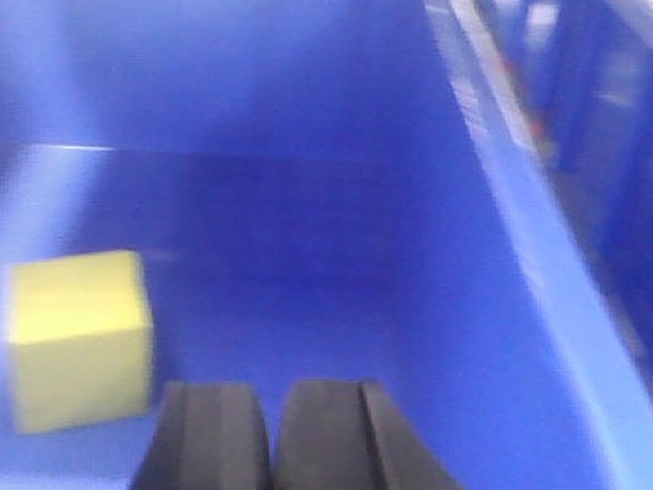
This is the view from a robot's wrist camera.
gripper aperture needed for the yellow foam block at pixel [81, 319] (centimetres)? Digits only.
6.0
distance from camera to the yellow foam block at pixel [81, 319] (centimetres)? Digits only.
36.9
